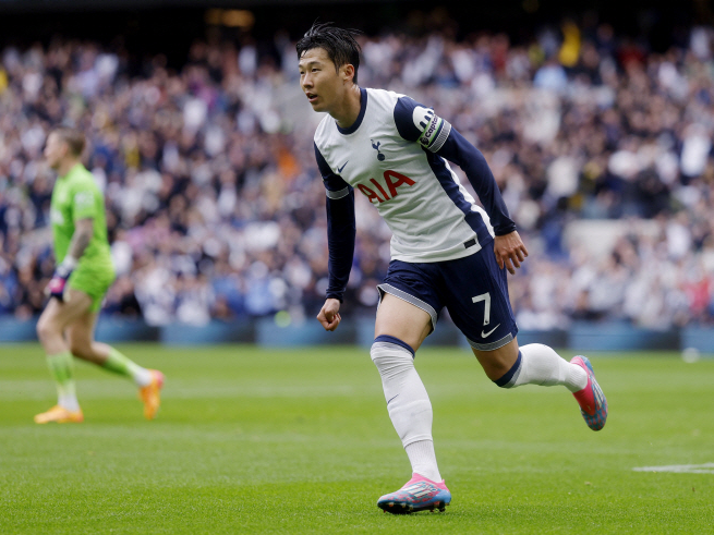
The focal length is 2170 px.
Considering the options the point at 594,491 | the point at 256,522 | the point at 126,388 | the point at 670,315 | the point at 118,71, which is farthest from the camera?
the point at 118,71

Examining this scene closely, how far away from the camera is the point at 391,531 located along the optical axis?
29.1 feet

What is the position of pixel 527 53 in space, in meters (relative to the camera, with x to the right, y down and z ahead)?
(4.30, -5.41, 54.95)

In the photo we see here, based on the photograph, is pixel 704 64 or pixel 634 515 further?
pixel 704 64

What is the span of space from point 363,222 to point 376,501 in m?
39.0

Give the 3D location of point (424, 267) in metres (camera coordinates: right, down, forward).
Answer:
(0.33, 0.00, 10.66)

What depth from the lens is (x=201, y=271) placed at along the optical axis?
51.1 m

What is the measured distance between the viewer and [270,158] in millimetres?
55276

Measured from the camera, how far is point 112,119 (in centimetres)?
5839

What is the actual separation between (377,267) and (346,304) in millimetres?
1525

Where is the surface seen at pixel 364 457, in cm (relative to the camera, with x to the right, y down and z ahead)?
(5, 126, 1448)

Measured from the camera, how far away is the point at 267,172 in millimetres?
54245

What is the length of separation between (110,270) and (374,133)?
981 centimetres

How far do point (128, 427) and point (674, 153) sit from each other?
101 ft

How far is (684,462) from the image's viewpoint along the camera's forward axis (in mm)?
13794

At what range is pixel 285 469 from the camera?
13187 millimetres

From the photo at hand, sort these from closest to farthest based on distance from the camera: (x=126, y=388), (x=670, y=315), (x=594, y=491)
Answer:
(x=594, y=491)
(x=126, y=388)
(x=670, y=315)

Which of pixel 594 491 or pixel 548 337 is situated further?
pixel 548 337

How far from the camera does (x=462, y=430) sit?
58.7ft

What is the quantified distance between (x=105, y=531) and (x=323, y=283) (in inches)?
1584

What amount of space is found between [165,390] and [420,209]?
1584 cm

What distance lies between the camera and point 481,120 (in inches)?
2033

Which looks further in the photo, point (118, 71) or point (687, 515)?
point (118, 71)
